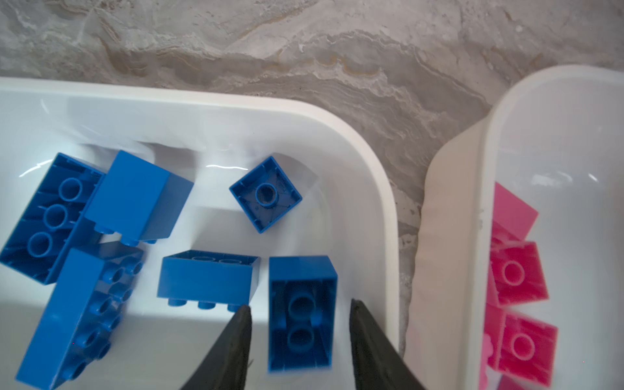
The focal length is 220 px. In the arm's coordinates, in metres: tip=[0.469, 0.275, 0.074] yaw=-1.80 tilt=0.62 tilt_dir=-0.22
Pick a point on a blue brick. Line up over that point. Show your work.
Blue brick: pixel (301, 317)
Where the gripper would land: (294, 304)
Gap right in the image ≈ 0.003 m
Gap up in the image ≈ -0.005 m
Image right, in the arm's axes = (cos(yaw), sin(yaw)) = (cos(-1.80), sin(-1.80)) = (-0.227, -0.974)
Image up, in the arm's axes = (-sin(yaw), cos(yaw)) = (0.974, -0.227)
Move = gap right · image right + gap up · image up = 0.003 · (-0.227, -0.974) + (-0.005) · (0.974, -0.227) = (-0.006, -0.002) m
Target = tip + move = (0.469, 0.275) + (-0.006, -0.002) = (0.463, 0.273) m
Distance to move = √((-0.006)² + (-0.002)²) = 0.006 m
Already lined up (within 0.02 m)? 0.006 < 0.02, so yes
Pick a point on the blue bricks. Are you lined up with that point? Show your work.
Blue bricks: pixel (135, 193)
Where the gripper would land: (294, 304)
Gap right in the image ≈ -0.086 m
Gap up in the image ≈ 0.053 m
Image right, in the arm's axes = (cos(yaw), sin(yaw)) = (cos(-1.80), sin(-1.80)) = (-0.227, -0.974)
Image up, in the arm's axes = (-sin(yaw), cos(yaw)) = (0.974, -0.227)
Move = gap right · image right + gap up · image up = -0.086 · (-0.227, -0.974) + 0.053 · (0.974, -0.227) = (0.071, 0.072) m
Target = tip + move = (0.469, 0.275) + (0.071, 0.072) = (0.540, 0.347) m
Distance to move = √(0.071² + 0.072²) = 0.101 m
Lined up (within 0.02 m)? 0.101 ≥ 0.02, so no
